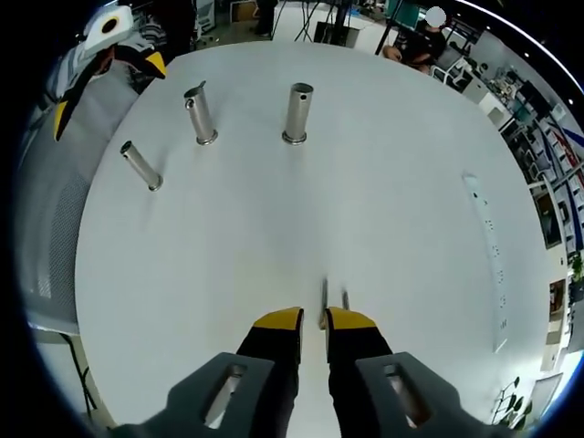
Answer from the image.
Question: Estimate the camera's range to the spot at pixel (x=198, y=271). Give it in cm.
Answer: 13.5 cm.

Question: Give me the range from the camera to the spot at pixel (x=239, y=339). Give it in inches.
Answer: 4.8 in.

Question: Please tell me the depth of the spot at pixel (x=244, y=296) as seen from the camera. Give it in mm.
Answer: 134 mm.

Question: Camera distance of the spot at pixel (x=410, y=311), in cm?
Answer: 14.4 cm.

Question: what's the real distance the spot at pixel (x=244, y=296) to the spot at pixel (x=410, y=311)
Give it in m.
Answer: 0.144 m.

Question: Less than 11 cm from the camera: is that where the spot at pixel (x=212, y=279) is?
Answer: Nope.

